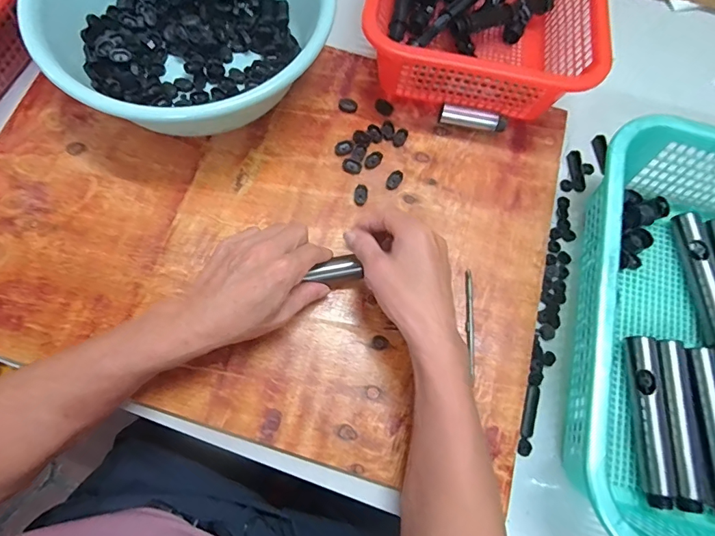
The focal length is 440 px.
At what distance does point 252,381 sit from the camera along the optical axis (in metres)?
0.41

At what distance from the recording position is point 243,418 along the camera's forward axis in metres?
0.40

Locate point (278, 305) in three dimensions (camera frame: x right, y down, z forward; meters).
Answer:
(-0.067, 0.032, 0.364)

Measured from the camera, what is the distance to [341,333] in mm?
433

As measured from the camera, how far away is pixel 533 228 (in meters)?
0.49

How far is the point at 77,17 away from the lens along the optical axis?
45.9 cm

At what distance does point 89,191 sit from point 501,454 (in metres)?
0.49

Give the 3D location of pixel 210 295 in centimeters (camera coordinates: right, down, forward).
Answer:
(-12.0, 2.3, 34.7)

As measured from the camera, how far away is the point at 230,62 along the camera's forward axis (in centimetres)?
50.8

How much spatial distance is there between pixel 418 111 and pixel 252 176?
21.0 cm

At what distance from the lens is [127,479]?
1.452 ft

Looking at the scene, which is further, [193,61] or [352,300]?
[193,61]

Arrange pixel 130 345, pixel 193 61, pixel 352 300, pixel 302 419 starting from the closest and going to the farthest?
pixel 130 345 < pixel 302 419 < pixel 352 300 < pixel 193 61

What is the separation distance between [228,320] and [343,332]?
4.94 inches

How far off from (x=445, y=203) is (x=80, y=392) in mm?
387

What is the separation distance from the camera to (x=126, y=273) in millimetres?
423

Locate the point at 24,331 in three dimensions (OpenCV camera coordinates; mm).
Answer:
(-320, 61, 398)

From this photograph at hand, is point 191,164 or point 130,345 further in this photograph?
point 191,164

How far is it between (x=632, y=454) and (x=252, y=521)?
379mm

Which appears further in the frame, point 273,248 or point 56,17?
point 56,17

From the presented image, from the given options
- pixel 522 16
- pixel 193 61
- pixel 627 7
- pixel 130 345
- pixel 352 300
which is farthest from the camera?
pixel 627 7

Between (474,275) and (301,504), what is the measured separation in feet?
1.25

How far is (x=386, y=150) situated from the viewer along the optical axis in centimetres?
49.9
